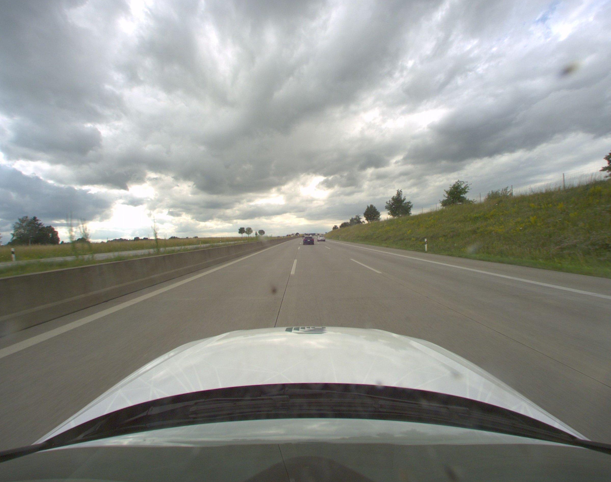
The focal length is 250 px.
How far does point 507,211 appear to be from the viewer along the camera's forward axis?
23.7 metres

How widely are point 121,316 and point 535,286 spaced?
10014 mm

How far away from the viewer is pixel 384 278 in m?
8.62

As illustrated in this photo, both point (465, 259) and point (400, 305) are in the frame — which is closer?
point (400, 305)

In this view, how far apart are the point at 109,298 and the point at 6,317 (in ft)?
6.87

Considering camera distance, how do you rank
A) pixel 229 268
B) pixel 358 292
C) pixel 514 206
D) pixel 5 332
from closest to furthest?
pixel 5 332 → pixel 358 292 → pixel 229 268 → pixel 514 206

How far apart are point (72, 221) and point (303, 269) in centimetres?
779

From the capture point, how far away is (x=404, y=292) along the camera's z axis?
21.1ft

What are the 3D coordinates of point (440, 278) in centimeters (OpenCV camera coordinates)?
(452, 123, 837)

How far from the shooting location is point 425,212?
44794 mm

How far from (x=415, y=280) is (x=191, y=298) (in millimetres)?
6647

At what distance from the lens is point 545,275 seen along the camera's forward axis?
867 centimetres

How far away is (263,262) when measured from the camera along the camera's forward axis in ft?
47.2

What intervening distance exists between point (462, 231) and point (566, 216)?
8.15m

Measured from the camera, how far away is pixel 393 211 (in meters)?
67.7

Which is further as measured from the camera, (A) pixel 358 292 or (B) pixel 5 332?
(A) pixel 358 292

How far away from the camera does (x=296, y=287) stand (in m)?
7.22

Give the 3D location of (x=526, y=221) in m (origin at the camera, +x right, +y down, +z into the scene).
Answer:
(16.69, -1.49, 18.85)

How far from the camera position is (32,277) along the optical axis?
450cm

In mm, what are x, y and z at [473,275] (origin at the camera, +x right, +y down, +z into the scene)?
(5925, 1175, 8875)

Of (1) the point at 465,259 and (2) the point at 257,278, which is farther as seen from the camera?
(1) the point at 465,259

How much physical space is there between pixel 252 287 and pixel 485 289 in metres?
6.37

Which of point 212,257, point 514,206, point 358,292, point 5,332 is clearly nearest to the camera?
point 5,332
